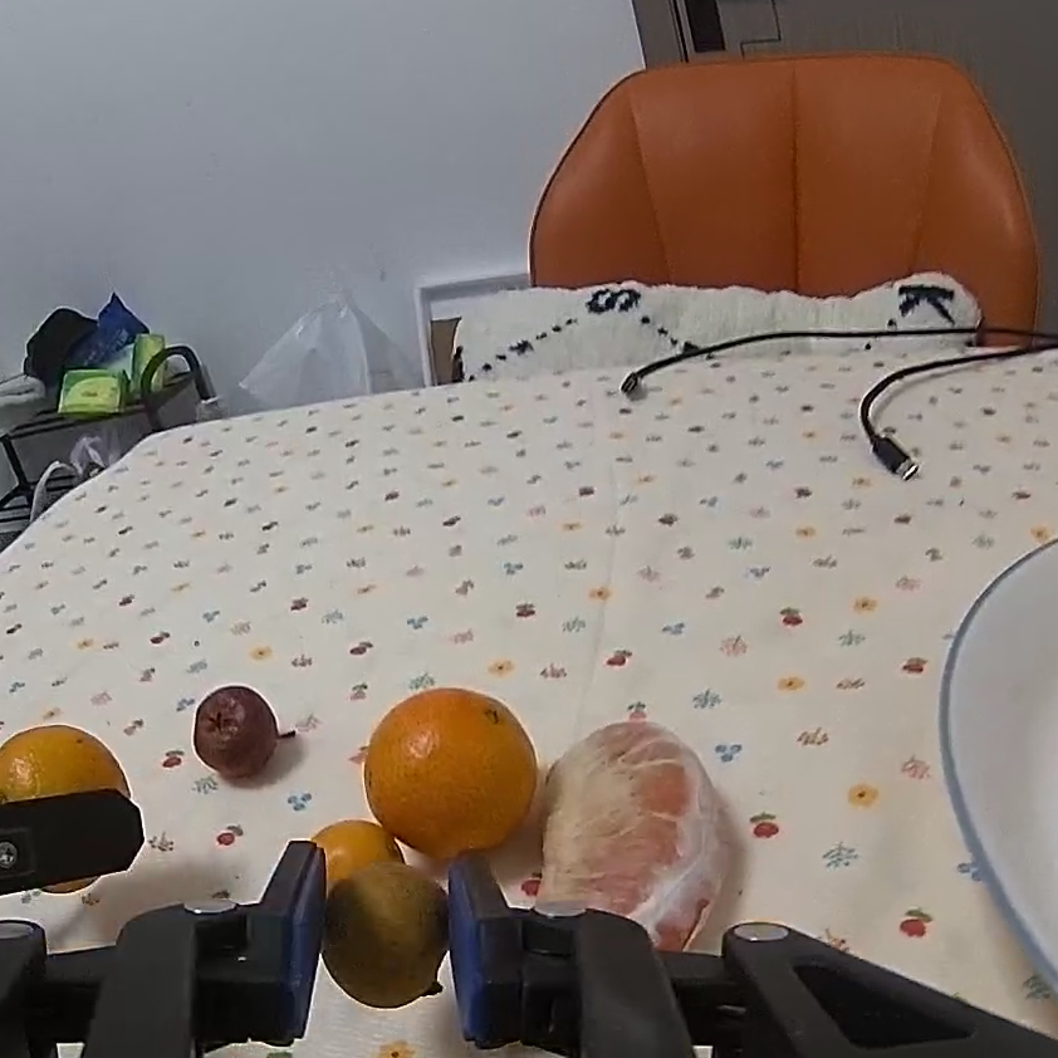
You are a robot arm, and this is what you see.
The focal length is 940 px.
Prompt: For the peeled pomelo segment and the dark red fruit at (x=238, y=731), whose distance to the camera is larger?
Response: The dark red fruit.

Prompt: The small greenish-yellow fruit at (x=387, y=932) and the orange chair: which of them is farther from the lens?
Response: The orange chair.

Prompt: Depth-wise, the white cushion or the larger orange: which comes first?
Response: The larger orange.

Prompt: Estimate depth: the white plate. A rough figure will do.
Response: 18 cm.

